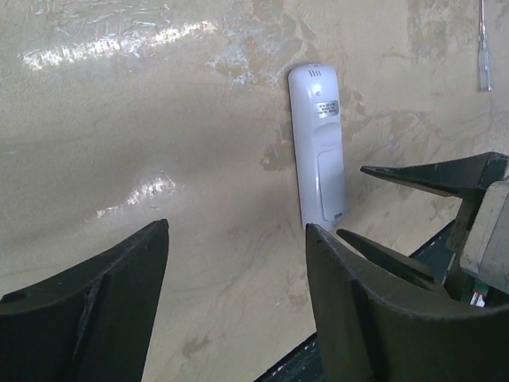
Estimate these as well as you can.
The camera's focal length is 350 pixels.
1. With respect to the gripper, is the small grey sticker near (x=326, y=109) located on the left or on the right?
Right.
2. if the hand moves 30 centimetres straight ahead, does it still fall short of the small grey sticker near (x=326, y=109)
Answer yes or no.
No.
